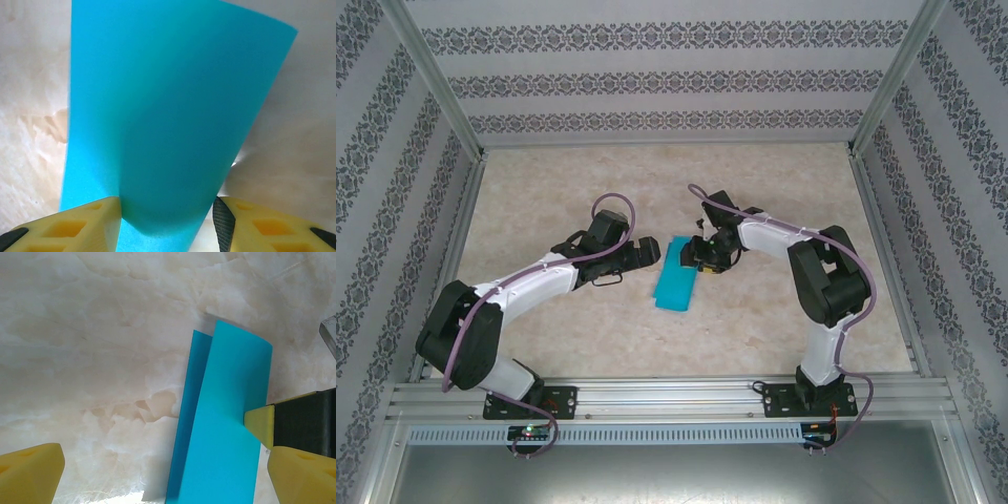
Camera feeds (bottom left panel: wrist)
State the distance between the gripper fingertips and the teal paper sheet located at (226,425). About 114 mm.
